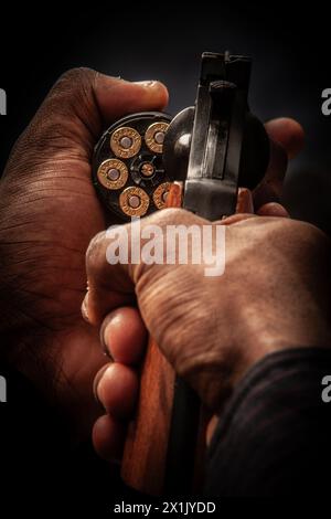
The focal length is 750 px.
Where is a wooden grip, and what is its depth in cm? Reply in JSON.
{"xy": [152, 413], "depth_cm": 24.9}
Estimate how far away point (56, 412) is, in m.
0.354
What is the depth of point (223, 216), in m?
0.260
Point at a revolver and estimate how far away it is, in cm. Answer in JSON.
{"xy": [205, 191], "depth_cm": 26.1}
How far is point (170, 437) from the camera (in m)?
0.238
